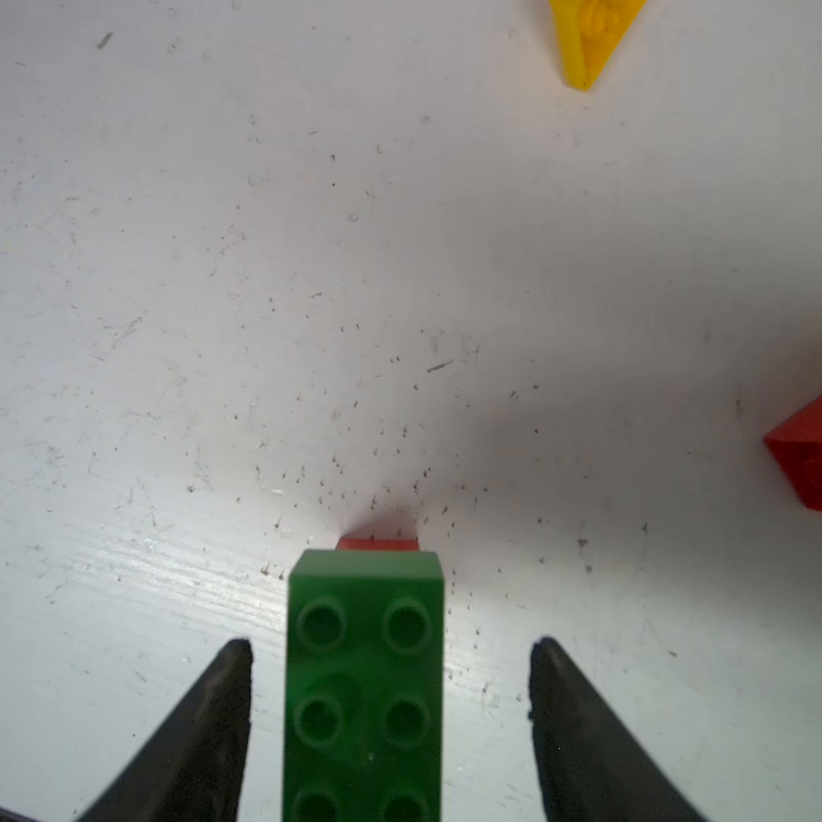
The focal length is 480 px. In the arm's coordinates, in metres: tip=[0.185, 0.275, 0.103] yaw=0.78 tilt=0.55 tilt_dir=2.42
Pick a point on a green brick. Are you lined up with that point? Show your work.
Green brick: pixel (365, 599)
Spot straight below the gripper: (395, 664)
Error right in the image ~ -0.006 m
Error up in the image ~ 0.014 m
Image right, in the arm's axes = (cos(yaw), sin(yaw)) = (cos(0.78), sin(0.78)) = (0.711, 0.703)
Image up, in the arm's axes = (-sin(yaw), cos(yaw)) = (-0.703, 0.711)
Move = error right * image right + error up * image up = -0.006 * (0.711, 0.703) + 0.014 * (-0.703, 0.711) = (-0.014, 0.006) m
Target = tip + move = (0.185, 0.275) + (-0.014, 0.006) = (0.171, 0.281) m
Length of the move = sqrt((-0.014)**2 + 0.006**2) = 0.015 m
Lined up (within 0.02 m)? 0.015 < 0.02, so yes
